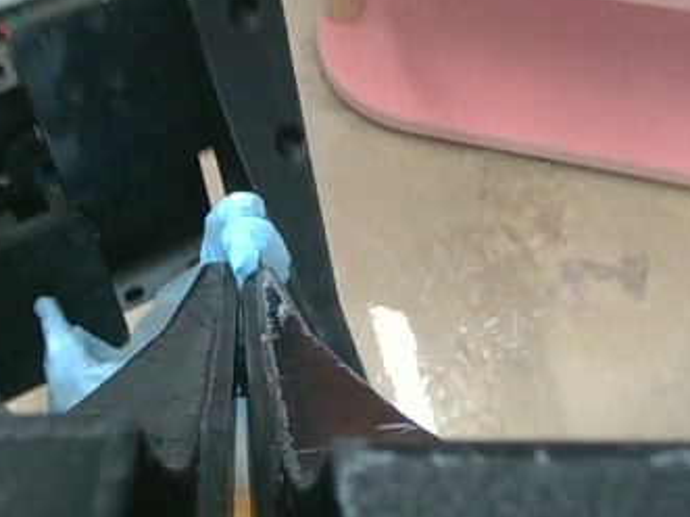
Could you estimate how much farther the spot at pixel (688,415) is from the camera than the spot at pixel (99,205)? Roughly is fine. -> 33 cm
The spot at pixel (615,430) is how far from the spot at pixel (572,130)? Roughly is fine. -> 57 cm
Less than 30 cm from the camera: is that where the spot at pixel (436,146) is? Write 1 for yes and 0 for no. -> 0
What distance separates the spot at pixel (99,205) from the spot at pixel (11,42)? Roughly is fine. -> 5 cm
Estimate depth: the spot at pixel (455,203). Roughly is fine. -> 59 cm
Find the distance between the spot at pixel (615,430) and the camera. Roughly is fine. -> 4 cm
